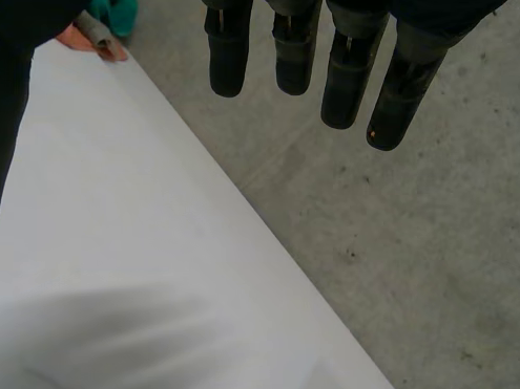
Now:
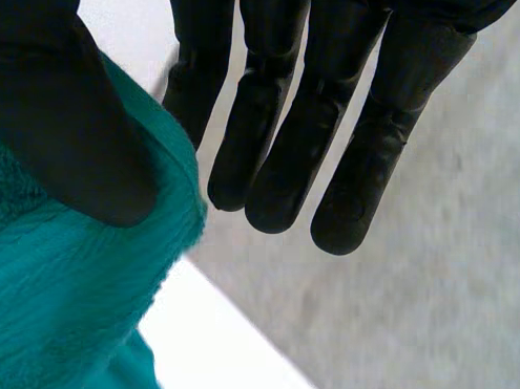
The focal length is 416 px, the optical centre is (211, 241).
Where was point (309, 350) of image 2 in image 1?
[283, 207]
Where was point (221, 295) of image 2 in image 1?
[199, 142]
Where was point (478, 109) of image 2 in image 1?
out of view
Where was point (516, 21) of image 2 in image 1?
out of view
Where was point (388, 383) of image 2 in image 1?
[358, 244]
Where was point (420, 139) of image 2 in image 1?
out of view
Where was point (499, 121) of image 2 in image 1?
out of view
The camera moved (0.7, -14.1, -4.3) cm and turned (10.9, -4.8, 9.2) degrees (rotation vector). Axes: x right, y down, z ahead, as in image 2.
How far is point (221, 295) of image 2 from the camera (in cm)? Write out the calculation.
Match in image 1: (199, 142)
Lens distortion: small
Without the rotation = (199, 142) rotated by (-10.9, 4.8, -9.2) degrees = (225, 223)
Parallax in y = 223 − 295 = -72 px
Pixels from centre = 223 − 241 = -18 px
Depth = (focal length × move down − pixels from centre × move ahead) / parallax = (416 × (-14.1) − (-18) × (-4.3)) / (-72) = (-5865.6 − 77.4) / (-72) = -5943 / (-72) = 82.5 cm
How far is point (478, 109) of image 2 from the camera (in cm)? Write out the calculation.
Match in image 1: out of view, so can't triangulate
Depth by eye ≈ 60.3 cm
